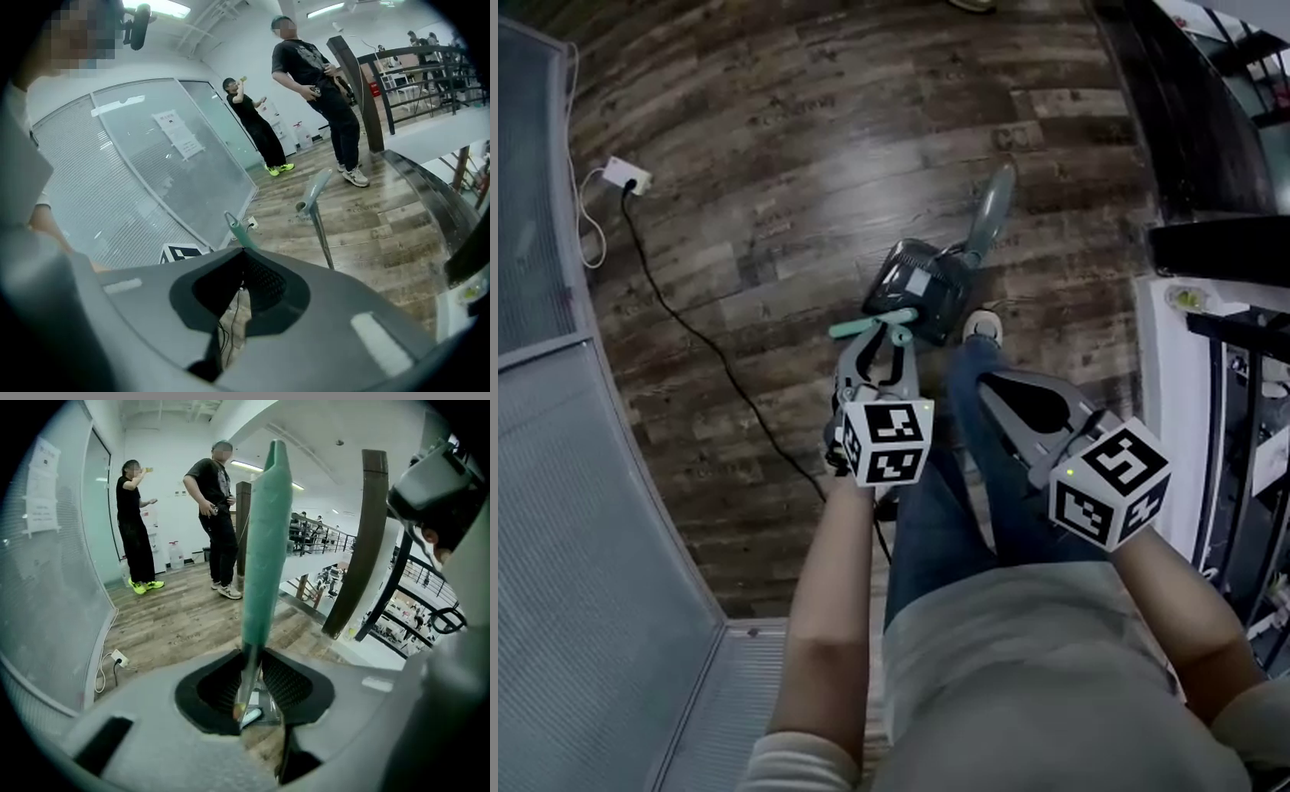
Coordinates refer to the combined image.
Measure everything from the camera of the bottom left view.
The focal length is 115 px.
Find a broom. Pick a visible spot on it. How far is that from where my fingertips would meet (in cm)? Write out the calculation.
Where the fingertips would meet: at (255, 647), depth: about 11.0 cm
Broom: at (264, 553), depth: about 6.5 cm
Forward = object depth - fingertip depth = 6.5 - 11.0 = -4.5 cm
Right of the fingertips: about 0.2 cm
Down from the fingertips: about -7.7 cm
Distance = sqrt(forward^2 + right^2 + down^2) = sqrt((-4.5)^2 + 0.2^2 + (-7.7)^2) = 8.9 cm
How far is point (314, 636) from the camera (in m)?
0.840
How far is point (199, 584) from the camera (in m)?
1.564
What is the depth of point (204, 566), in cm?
224.6
